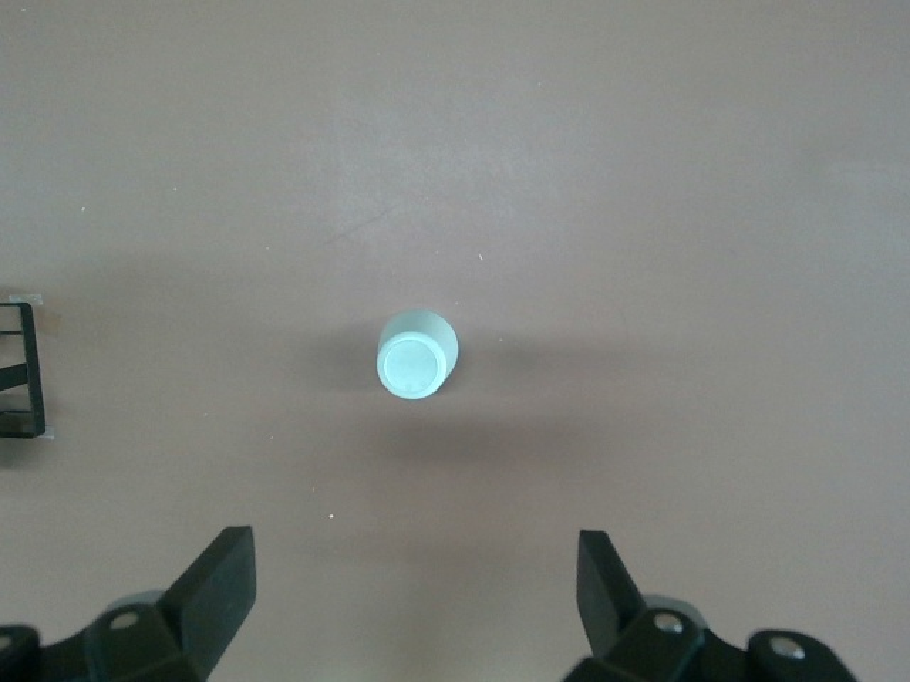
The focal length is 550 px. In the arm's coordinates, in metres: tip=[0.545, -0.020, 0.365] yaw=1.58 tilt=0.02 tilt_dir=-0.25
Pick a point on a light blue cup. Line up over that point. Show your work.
Light blue cup: at (418, 344)
Spot straight below the gripper: (444, 368)
Gap right in the image ≈ -0.020 m
Gap up in the image ≈ 0.020 m
Image right, in the arm's axes = (cos(yaw), sin(yaw)) = (cos(1.58), sin(1.58)) = (-0.009, 1.000)
Image up, in the arm's axes = (-sin(yaw), cos(yaw)) = (-1.000, -0.009)
Move = gap right × image right + gap up × image up = -0.020 × (-0.009, 1.000) + 0.020 × (-1.000, -0.009) = (-0.020, -0.020) m
Target = tip + move = (0.545, -0.020) + (-0.020, -0.020) = (0.525, -0.040) m
Distance to move = √((-0.020)² + (-0.020)²) = 0.028 m
Lined up to begin with (within 0.02 m)? 0.028 ≥ 0.02, so no
